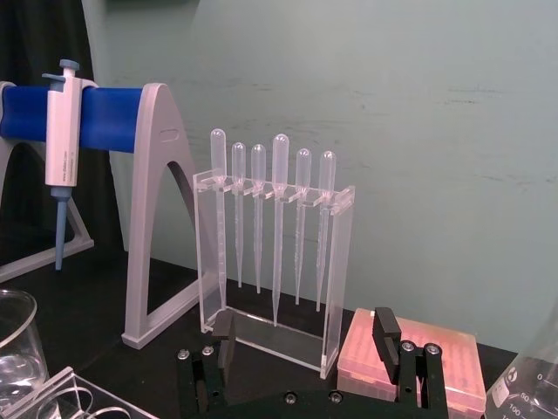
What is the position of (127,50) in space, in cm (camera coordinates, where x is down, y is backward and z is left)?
(-38.7, -82.4, 36.5)

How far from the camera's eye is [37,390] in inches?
9.40

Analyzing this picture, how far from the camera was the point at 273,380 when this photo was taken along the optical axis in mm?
339

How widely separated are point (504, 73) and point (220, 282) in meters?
0.540

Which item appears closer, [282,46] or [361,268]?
[282,46]

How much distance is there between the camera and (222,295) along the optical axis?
0.404 metres

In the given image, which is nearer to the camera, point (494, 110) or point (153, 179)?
point (153, 179)

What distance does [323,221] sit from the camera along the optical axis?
31.5 cm

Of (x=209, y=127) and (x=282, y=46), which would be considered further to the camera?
(x=209, y=127)

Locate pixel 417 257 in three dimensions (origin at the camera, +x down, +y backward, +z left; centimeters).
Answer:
(9.7, -69.8, -28.3)

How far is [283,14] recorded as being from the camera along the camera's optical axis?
65.8 cm

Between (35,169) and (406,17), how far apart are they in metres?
0.876

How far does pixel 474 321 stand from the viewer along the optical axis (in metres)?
0.686

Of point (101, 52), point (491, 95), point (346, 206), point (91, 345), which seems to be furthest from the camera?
point (101, 52)

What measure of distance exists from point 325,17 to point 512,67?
1.059 ft

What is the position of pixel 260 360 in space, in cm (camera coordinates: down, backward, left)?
(15.9, -36.3, 1.9)

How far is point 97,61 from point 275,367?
868 millimetres

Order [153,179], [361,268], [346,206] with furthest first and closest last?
[361,268]
[153,179]
[346,206]

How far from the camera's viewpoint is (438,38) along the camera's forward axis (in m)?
0.564

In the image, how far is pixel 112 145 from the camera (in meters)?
0.373

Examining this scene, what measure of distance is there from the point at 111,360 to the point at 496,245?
64.3 cm

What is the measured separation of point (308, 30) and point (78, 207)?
0.727 metres

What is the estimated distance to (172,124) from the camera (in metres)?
0.365
